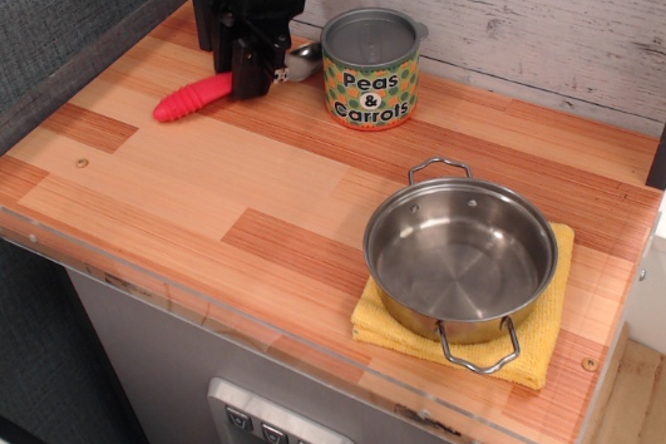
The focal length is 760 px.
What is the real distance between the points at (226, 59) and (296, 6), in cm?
6.9
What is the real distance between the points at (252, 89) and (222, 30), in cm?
4.5
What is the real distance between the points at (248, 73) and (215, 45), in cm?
4.4
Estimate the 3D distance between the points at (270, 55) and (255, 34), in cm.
1.8
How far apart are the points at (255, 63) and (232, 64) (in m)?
0.052
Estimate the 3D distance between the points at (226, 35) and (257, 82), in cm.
3.9
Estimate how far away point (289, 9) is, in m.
0.512
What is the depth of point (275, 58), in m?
0.493
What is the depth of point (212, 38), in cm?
53.5
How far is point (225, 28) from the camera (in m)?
0.526
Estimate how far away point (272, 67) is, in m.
0.493
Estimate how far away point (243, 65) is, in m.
0.505
